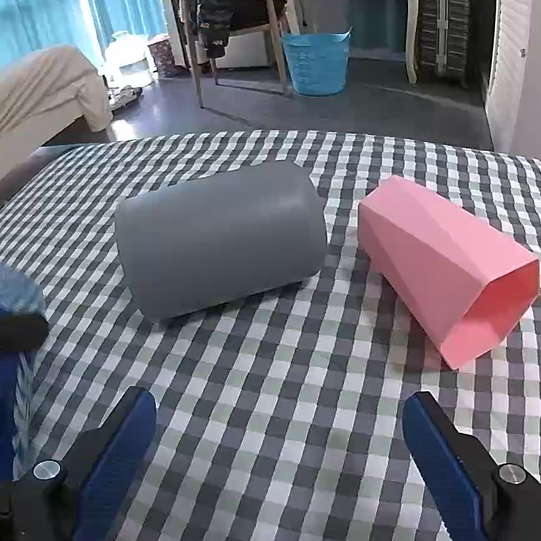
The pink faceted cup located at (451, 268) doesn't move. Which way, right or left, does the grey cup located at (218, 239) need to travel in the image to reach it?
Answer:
right
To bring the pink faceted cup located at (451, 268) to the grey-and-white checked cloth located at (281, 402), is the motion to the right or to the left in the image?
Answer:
left
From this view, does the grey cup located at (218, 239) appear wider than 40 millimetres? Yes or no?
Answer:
yes
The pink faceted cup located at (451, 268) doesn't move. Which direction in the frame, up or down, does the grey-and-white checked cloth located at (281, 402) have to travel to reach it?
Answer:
up
